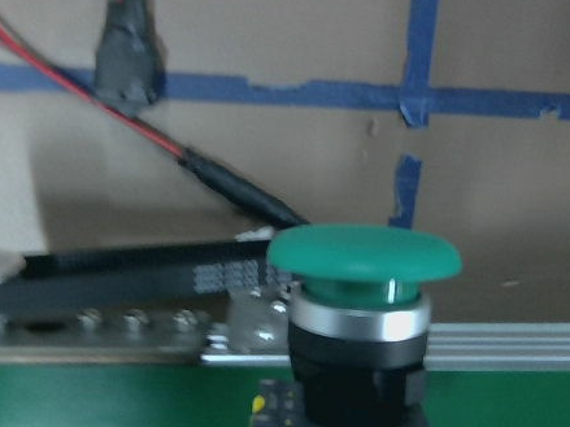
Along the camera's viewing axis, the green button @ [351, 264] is 120 mm out.
